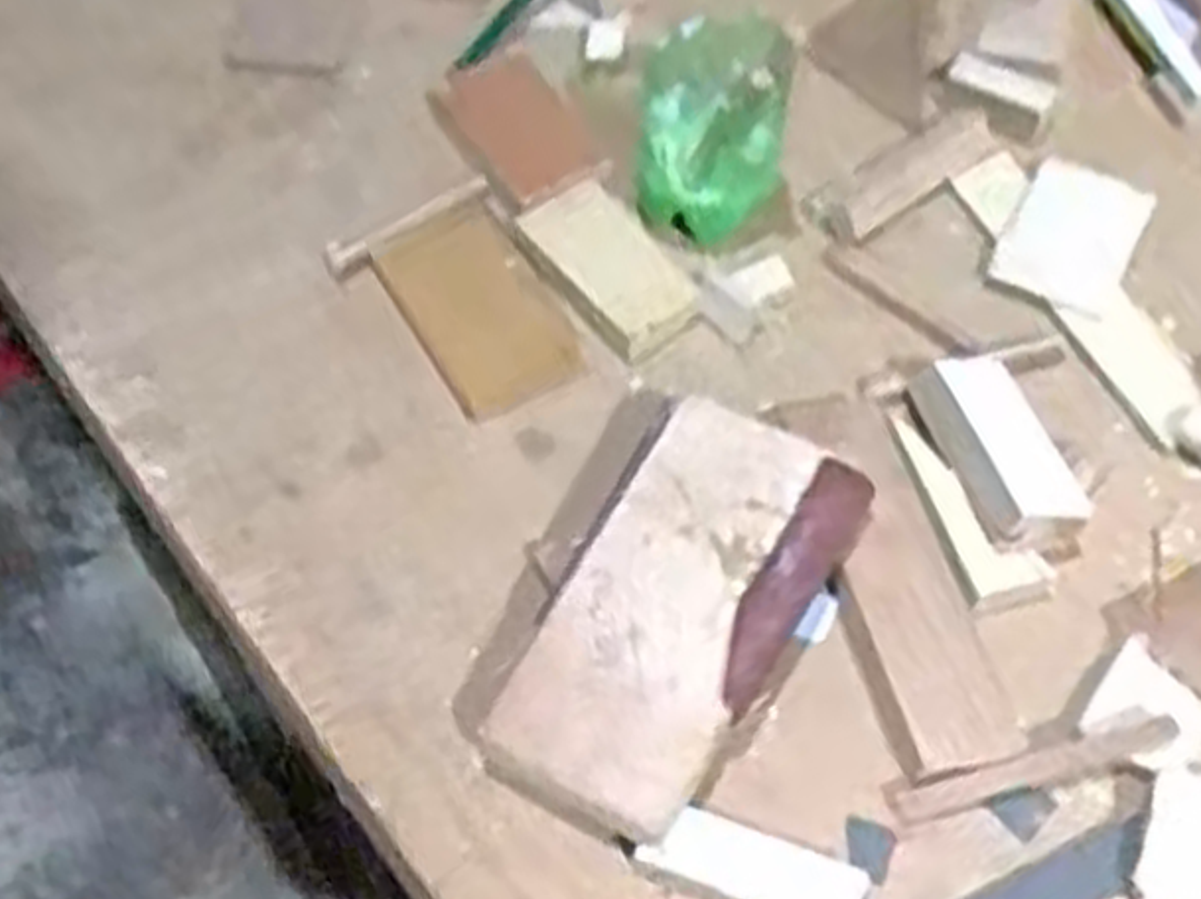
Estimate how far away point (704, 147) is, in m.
0.55
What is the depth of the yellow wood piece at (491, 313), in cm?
59.9
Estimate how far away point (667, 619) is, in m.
0.49
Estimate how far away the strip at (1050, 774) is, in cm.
49.5
